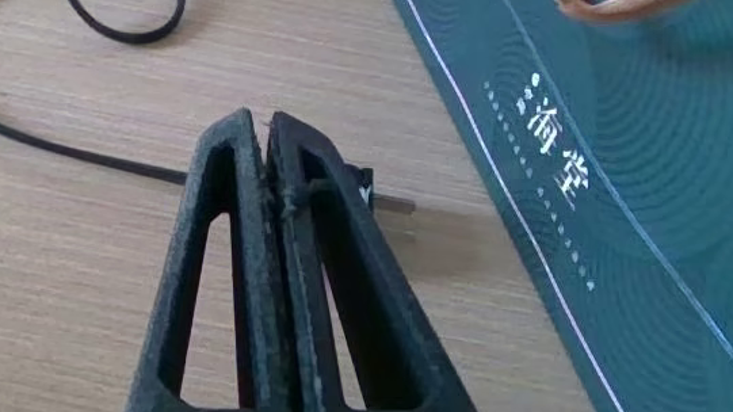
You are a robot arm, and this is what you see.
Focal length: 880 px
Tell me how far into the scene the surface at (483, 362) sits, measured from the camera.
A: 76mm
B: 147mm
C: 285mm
C: 285mm
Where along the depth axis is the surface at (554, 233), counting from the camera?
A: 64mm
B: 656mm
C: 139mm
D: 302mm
D: 302mm
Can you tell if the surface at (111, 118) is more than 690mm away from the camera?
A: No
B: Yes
A: No
